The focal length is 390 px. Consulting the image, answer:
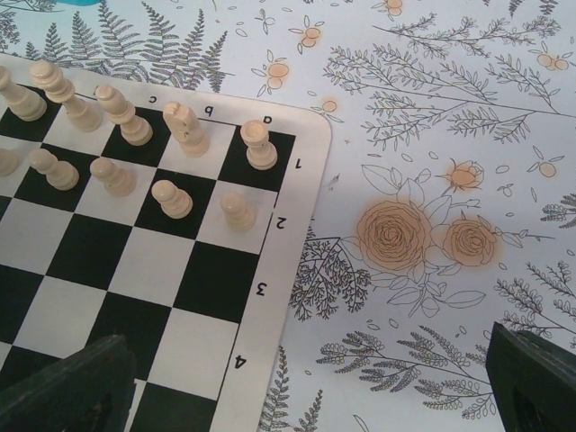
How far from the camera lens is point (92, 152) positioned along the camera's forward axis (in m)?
0.239

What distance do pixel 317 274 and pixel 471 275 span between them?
0.264ft

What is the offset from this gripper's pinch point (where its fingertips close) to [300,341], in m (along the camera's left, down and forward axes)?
(0.001, 0.028, 0.098)

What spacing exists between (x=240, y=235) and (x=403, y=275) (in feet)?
0.295

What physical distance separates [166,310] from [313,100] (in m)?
0.149

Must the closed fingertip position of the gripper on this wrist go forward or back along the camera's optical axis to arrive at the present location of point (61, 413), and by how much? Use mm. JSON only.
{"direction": "back", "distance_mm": 21}

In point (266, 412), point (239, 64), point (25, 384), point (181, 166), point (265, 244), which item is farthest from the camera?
point (239, 64)

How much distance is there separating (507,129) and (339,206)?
0.112m

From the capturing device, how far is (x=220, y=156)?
0.231 meters

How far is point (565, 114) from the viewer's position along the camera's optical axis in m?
0.222

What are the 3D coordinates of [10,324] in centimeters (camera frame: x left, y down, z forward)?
(14.4, 5.7, 20.8)

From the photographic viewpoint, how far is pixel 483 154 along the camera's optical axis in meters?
0.218

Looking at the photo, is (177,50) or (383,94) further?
(177,50)

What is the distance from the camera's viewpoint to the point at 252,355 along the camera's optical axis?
0.628 feet

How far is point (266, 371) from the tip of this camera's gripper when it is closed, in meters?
0.104

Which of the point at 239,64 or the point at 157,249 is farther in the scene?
the point at 239,64

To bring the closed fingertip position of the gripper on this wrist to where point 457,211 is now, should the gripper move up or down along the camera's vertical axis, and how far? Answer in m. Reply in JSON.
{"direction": "up", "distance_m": 0.037}

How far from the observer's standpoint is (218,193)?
223mm

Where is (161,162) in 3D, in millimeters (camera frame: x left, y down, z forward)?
(74, -32, 233)

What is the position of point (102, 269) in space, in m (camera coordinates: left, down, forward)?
(0.100, 0.029, 0.213)

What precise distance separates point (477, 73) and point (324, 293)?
0.554 feet

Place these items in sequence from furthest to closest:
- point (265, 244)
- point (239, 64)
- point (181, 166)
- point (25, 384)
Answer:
point (239, 64)
point (181, 166)
point (265, 244)
point (25, 384)

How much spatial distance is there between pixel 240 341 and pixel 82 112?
0.163 meters

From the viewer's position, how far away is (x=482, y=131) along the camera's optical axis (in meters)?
0.223

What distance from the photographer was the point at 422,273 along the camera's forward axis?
19.8 centimetres

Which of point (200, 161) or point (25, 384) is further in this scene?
point (200, 161)

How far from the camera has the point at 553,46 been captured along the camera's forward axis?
23.8cm
